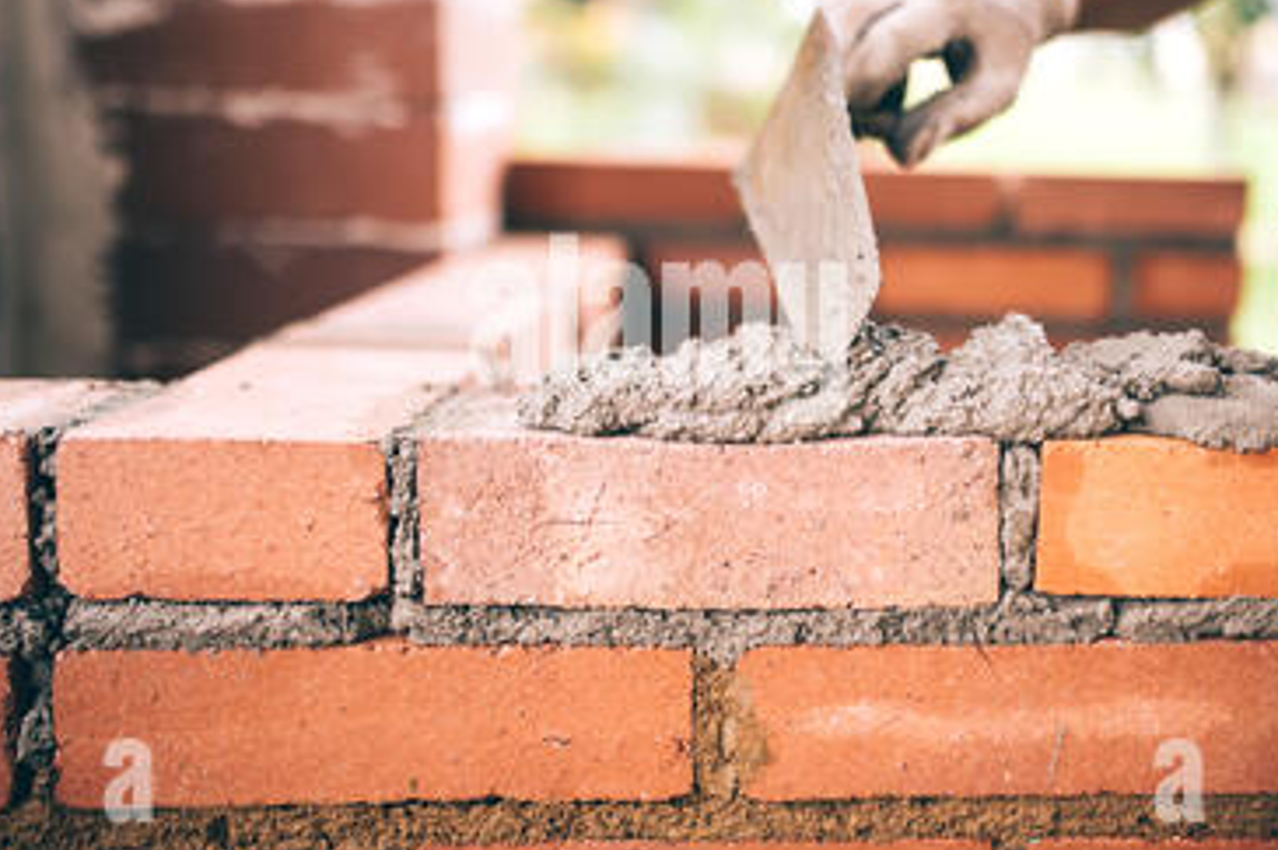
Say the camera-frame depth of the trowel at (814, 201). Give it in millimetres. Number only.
761

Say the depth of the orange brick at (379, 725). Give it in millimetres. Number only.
708

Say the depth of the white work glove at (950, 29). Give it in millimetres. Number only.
875

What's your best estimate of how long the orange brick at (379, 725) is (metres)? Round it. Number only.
0.25

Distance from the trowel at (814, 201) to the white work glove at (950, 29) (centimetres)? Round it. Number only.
17

